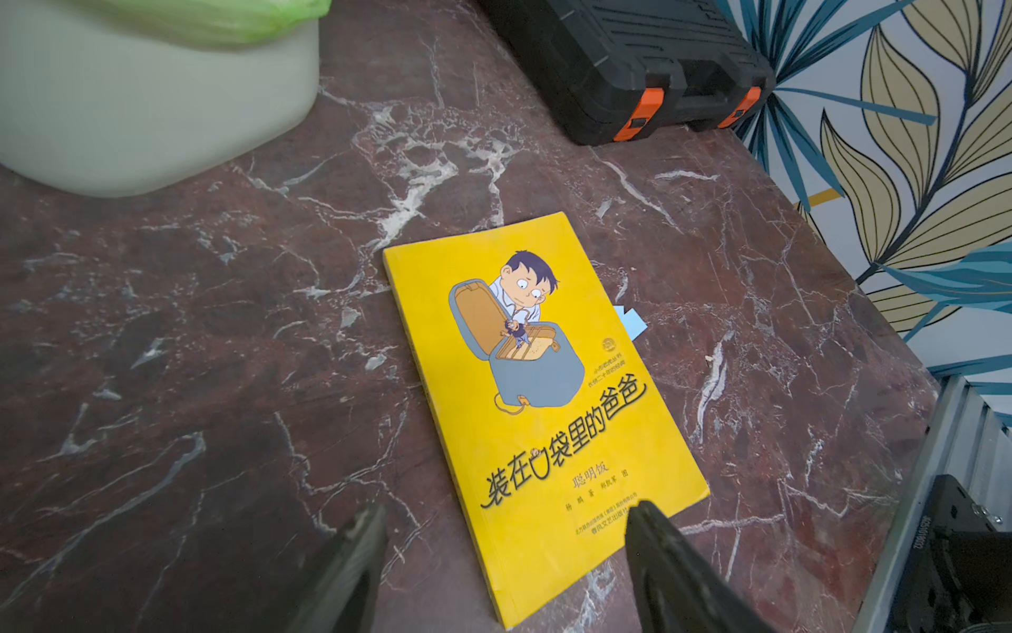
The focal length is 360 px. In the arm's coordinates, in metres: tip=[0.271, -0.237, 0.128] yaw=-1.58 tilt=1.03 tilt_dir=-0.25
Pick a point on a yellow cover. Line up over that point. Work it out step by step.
Yellow cover: at (564, 442)
Going straight down, the gripper lands at: (423, 522)
Offset right in the picture ≈ 0.079 m
Offset up in the picture ≈ 0.041 m
Picture right, in the arm's axes = (cos(yaw), sin(yaw)) = (cos(-1.58), sin(-1.58)) = (-0.009, -1.000)
Picture up, in the arm's axes = (-sin(yaw), cos(yaw)) = (1.000, -0.009)
Move = offset right · picture right + offset up · picture up = 0.079 · (-0.009, -1.000) + 0.041 · (1.000, -0.009) = (0.040, -0.079) m
Target = tip + move = (0.271, -0.237) + (0.040, -0.079) = (0.311, -0.316) m
Length of the move = √(0.040² + (-0.079)²) = 0.089 m
Already lined up (within 0.02 m)? 0.089 ≥ 0.02, so no
